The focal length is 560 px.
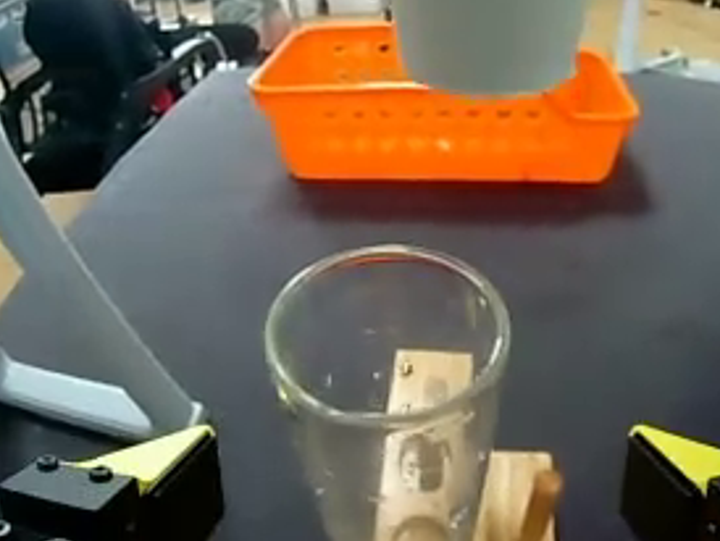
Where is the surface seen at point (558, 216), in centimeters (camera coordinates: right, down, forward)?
(14.5, -3.9, 38.9)

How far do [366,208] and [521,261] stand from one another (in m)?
0.12

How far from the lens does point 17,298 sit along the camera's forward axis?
388mm

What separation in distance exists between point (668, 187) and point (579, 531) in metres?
0.30

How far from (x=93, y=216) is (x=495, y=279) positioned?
34.9 cm

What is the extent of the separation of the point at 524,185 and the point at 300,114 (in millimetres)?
181

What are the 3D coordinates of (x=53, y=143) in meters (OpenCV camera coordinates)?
(-0.715, -0.278, 1.131)

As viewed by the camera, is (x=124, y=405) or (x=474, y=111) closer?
(x=124, y=405)

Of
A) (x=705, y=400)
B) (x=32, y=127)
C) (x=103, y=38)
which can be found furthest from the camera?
(x=32, y=127)

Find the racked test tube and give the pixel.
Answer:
[387,363]

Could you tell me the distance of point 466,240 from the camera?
382 millimetres

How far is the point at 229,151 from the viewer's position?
51.4 cm

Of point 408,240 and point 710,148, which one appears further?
point 710,148

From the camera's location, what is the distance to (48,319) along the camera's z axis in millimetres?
366

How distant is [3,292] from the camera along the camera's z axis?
63.60 inches

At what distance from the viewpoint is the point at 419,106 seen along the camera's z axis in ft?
1.25

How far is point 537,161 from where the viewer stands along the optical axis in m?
0.40

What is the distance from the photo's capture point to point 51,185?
115.6 centimetres
